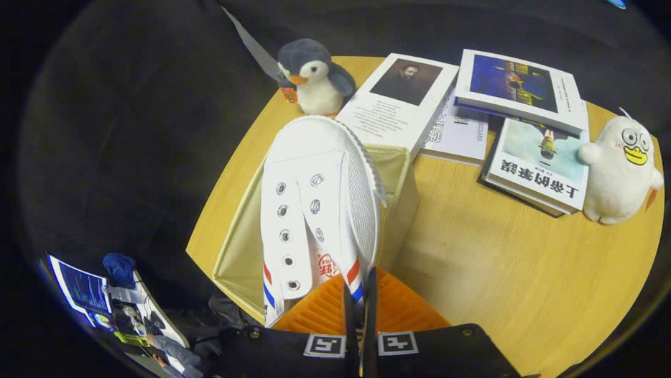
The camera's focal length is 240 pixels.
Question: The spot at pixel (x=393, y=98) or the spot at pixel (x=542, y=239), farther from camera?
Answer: spot at pixel (x=393, y=98)

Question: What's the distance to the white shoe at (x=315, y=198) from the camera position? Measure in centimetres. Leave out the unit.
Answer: 13.0

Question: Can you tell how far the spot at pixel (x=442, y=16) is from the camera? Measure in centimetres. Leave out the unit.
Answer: 38.0

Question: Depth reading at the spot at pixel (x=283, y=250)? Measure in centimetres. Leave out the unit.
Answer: 13.2

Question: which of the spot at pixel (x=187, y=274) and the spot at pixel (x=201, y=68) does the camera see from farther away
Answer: spot at pixel (x=187, y=274)

